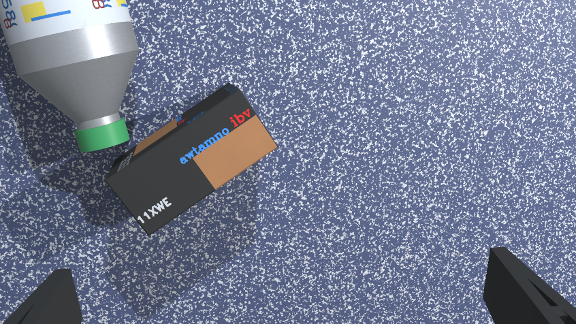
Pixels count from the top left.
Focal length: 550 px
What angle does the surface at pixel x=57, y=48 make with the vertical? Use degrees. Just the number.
84
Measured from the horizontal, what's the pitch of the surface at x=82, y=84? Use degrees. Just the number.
34
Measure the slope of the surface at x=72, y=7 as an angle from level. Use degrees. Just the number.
17
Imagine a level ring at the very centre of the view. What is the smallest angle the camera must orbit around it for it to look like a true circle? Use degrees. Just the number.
16
